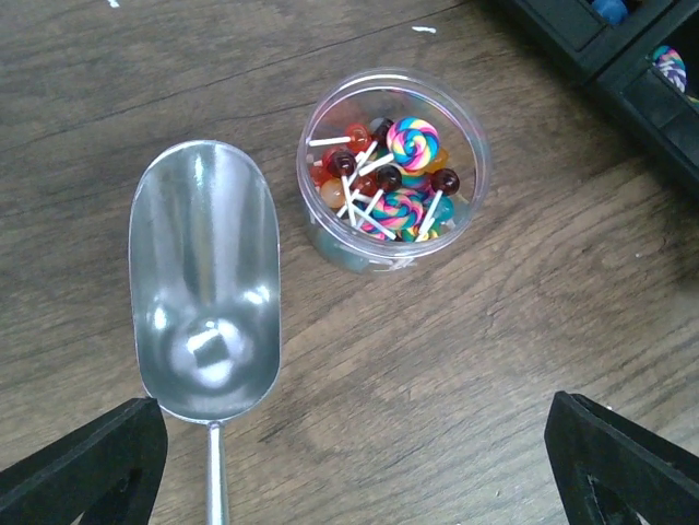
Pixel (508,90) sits 265 millimeters from the camera.
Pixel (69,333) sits 206 millimeters from the camera.
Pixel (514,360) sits 233 millimeters from the camera.
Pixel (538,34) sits 247 millimeters from the camera.
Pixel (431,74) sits 260 millimeters from the camera.
